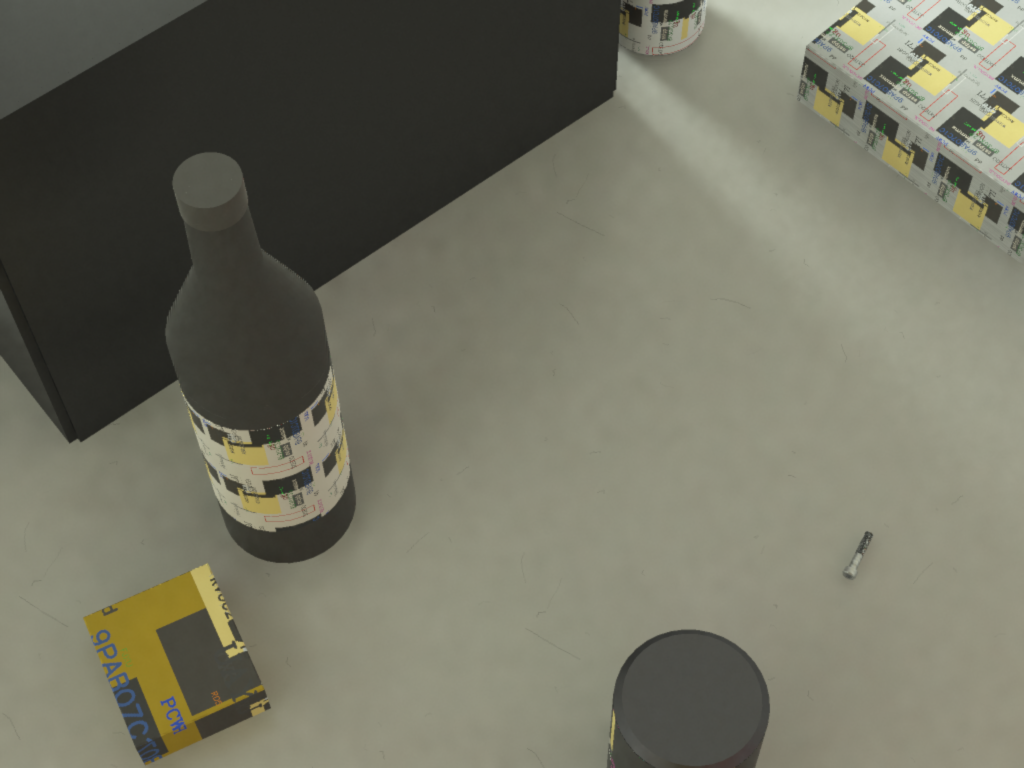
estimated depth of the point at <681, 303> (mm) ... 1117
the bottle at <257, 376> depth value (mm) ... 868
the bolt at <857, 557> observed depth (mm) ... 1022
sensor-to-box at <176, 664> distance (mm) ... 971
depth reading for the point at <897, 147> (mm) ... 1148
